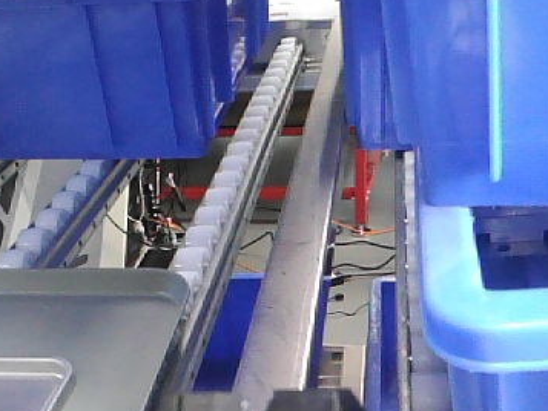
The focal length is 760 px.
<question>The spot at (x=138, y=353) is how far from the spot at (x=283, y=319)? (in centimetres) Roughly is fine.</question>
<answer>9 cm.</answer>
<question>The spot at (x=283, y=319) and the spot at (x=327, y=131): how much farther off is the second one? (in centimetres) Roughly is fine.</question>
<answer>35 cm.</answer>
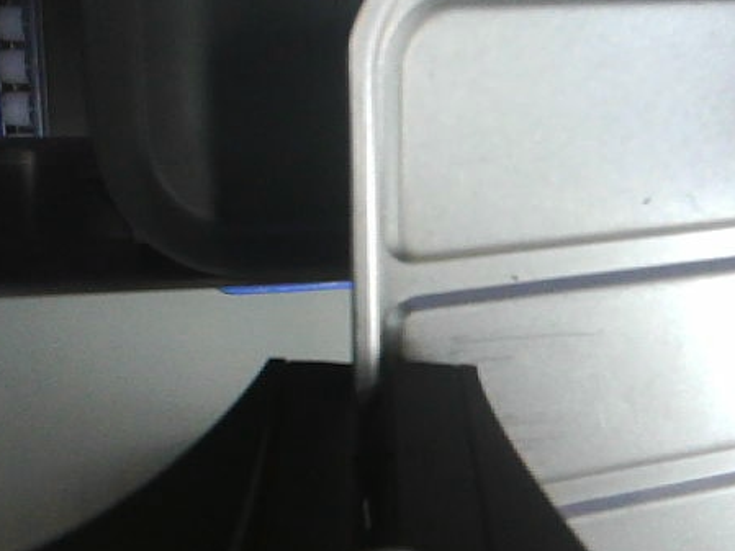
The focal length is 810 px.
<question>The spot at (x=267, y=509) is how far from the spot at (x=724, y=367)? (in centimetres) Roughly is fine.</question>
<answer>10 cm.</answer>
